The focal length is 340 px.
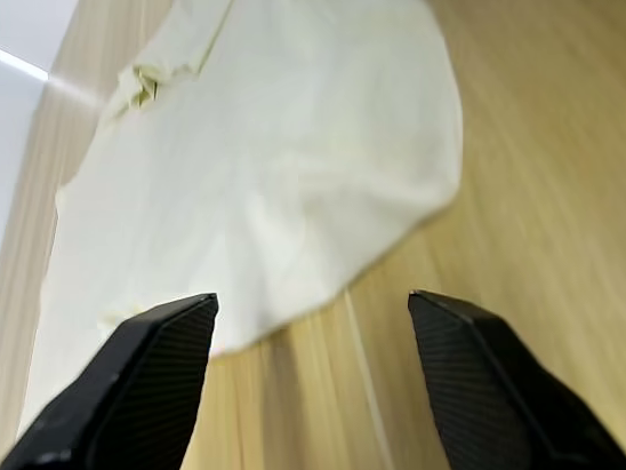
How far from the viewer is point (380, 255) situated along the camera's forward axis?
12.3 centimetres

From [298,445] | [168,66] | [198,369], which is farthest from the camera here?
[168,66]

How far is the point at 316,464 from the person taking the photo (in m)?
0.115

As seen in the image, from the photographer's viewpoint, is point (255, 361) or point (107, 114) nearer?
point (255, 361)

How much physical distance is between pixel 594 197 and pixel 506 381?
65mm

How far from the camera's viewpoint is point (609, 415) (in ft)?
0.259

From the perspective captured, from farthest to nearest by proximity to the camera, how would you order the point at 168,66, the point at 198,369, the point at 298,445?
the point at 168,66, the point at 298,445, the point at 198,369

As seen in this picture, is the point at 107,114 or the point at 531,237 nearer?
the point at 531,237

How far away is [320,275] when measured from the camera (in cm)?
13.4

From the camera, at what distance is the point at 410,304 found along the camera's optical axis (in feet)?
0.319

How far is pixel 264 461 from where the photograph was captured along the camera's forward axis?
129 mm

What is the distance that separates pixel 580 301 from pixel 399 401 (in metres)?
0.056

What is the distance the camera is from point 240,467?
135 mm

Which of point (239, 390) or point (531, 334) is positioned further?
point (239, 390)

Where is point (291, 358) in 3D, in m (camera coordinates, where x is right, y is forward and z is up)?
(-0.008, 0.134, -0.049)

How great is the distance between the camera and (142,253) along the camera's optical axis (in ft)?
0.802

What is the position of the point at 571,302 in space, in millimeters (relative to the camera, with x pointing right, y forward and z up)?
(66, 90, -17)

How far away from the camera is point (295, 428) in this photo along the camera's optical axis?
124mm

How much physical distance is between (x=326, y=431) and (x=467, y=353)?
72 millimetres

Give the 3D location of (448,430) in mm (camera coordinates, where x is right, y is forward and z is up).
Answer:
(31, 76, -44)

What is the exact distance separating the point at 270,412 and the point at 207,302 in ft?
0.232

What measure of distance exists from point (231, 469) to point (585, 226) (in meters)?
0.152

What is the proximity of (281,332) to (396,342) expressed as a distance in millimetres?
50
